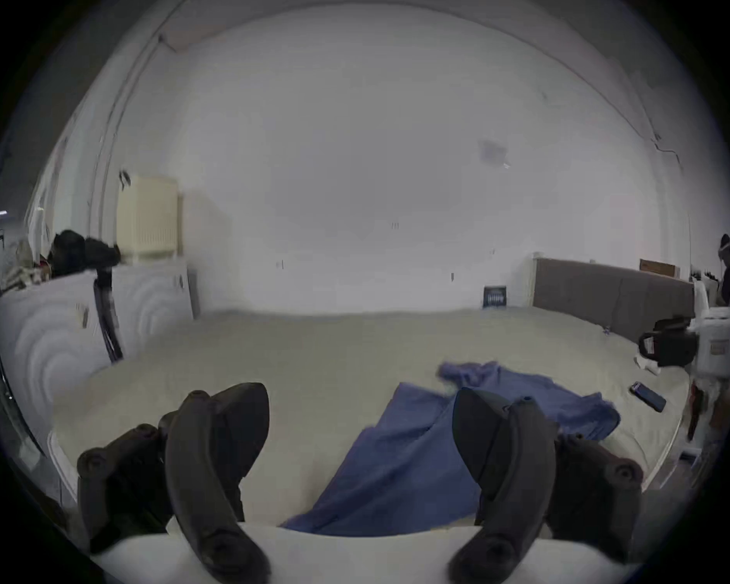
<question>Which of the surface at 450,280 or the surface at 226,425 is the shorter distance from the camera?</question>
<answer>surface at 226,425</answer>
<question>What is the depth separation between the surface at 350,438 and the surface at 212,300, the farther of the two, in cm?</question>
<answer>85.7</answer>
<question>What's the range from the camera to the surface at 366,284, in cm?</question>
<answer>120.0</answer>
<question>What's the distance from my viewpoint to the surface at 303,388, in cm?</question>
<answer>48.5</answer>
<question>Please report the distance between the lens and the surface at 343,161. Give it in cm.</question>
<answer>107.5</answer>
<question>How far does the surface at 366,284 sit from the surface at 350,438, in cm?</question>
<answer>91.2</answer>
